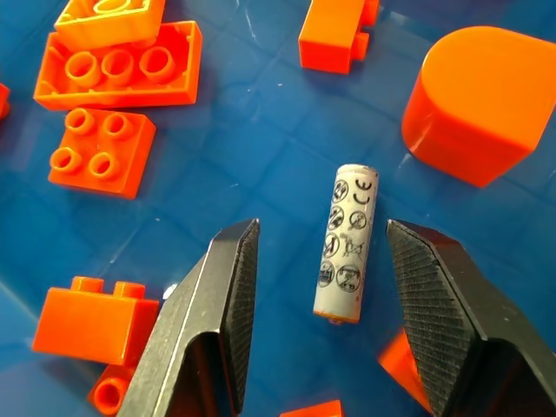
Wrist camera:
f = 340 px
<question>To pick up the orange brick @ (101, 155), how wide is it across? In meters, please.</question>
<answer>0.033</answer>
